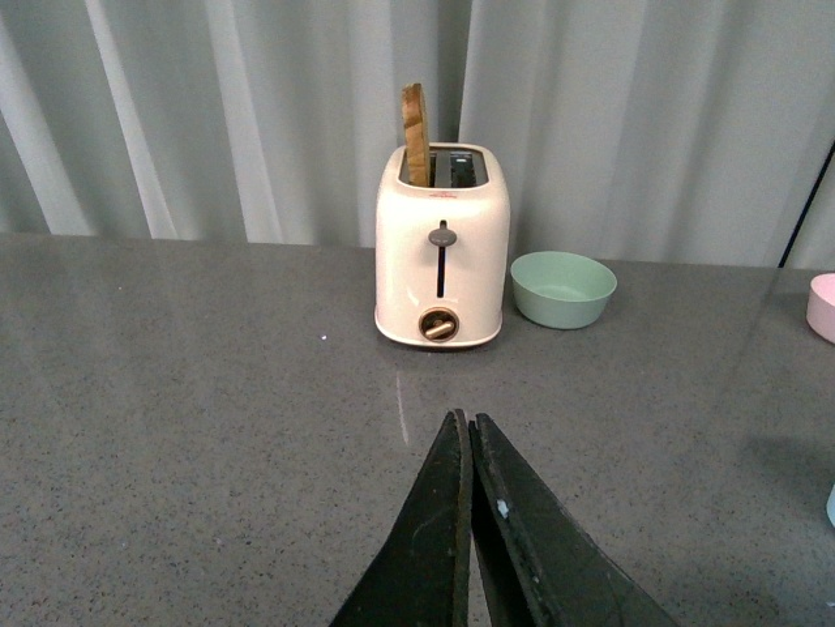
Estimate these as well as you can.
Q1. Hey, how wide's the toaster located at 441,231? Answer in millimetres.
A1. 122 mm

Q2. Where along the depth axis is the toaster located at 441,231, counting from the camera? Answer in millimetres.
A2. 444 mm

